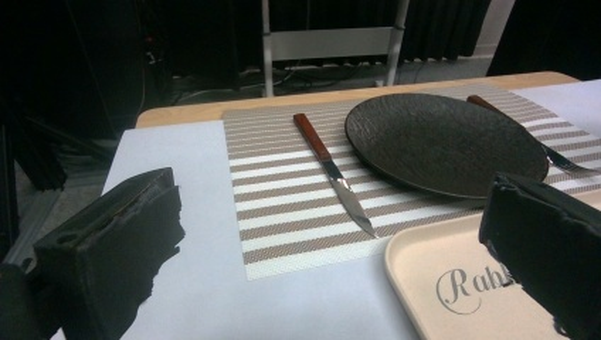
What's the camera depth reading for the spot at pixel x=262, y=122 in cm? Answer in a sentence.
Seen from the camera, the spot at pixel x=262, y=122 lies at a depth of 39.8 cm.
closer to camera: the knife at pixel x=333, y=170 or the spot at pixel x=122, y=126? Answer in a sentence.
Of the knife at pixel x=333, y=170 and the spot at pixel x=122, y=126, nearest the camera position is the knife at pixel x=333, y=170.
Please tell me the depth of the spot at pixel x=248, y=220 as seen from the camera. I need it in cm. Answer in a sentence.
From the lens, the spot at pixel x=248, y=220 is about 26.6 cm away.
how far away is the spot at pixel x=94, y=156 from the camera in this shot
I need it in cm. Answer in a sentence.
The scene depth at the spot at pixel x=94, y=156 is 121.7 cm.
Say the depth of the spot at pixel x=146, y=221. I need it in cm. Answer in a sentence.
In this image, the depth of the spot at pixel x=146, y=221 is roughly 7.5 cm.
How far into the scene is the spot at pixel x=445, y=75, counting from the camera in cm? Answer in a sentence.
The camera is separated from the spot at pixel x=445, y=75 by 220.3 cm.
From where this photo was taken, how far away is the spot at pixel x=298, y=36 in cm? Answer in a sentence.
The spot at pixel x=298, y=36 lies at roughly 162.7 cm from the camera.
Using depth, how far is the knife at pixel x=333, y=170 from the spot at pixel x=94, y=156 in cm? Answer in a sentence.
In the real scene, the knife at pixel x=333, y=170 and the spot at pixel x=94, y=156 are separated by 124.5 cm, point to point.
